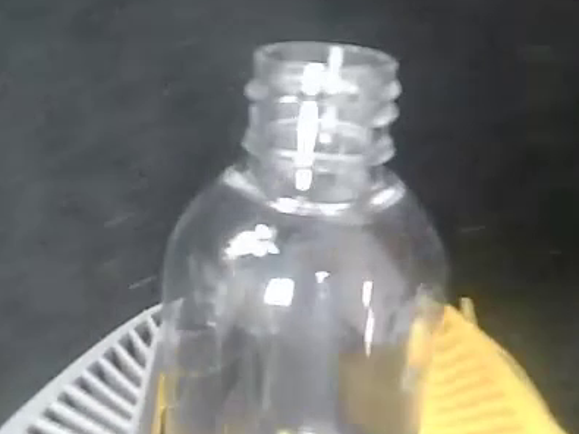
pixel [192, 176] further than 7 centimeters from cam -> Yes.
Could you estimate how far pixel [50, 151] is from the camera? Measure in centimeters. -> 11.7 centimeters.
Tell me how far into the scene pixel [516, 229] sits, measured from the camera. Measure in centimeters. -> 12.2 centimeters.
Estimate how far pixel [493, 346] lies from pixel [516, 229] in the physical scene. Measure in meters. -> 0.024 meters.
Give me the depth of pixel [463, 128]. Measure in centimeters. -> 11.5 centimeters.
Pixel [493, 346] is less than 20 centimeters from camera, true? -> Yes.
